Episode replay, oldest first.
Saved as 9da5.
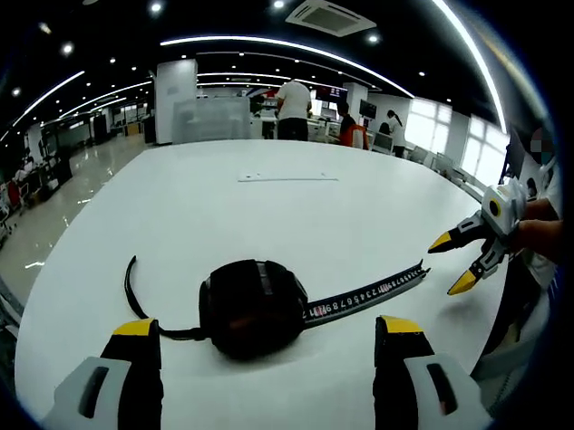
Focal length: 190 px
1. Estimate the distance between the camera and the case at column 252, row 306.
11.2 centimetres
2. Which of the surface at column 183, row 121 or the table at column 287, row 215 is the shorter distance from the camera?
the table at column 287, row 215
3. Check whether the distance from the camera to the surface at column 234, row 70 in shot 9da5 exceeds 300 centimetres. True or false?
true
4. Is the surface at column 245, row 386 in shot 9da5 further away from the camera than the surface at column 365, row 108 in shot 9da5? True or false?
false
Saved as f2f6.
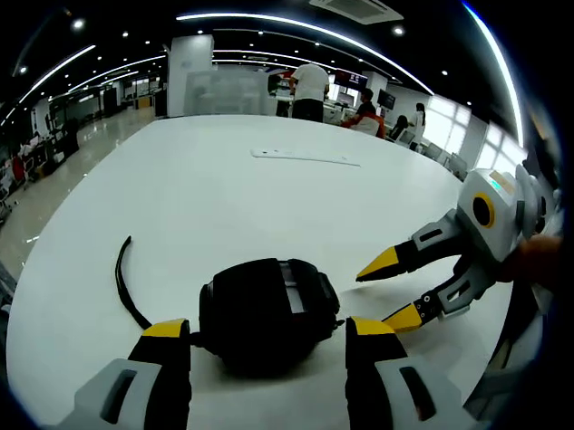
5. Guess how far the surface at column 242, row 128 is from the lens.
58.5 centimetres
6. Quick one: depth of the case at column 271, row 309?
7.2 centimetres
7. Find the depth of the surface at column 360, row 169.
45.5 centimetres
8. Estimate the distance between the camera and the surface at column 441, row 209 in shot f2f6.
40.0 centimetres
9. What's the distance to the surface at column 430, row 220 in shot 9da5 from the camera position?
40.9 centimetres
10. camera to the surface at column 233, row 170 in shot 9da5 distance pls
52.0 centimetres
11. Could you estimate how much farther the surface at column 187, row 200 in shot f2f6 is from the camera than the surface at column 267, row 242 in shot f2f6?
3.9 centimetres
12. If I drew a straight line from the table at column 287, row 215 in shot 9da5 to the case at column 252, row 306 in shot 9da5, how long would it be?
24.3 centimetres
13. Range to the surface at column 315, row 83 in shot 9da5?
534.3 centimetres
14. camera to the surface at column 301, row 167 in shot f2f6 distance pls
39.1 centimetres
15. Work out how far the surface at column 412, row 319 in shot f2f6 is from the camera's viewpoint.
11.5 centimetres
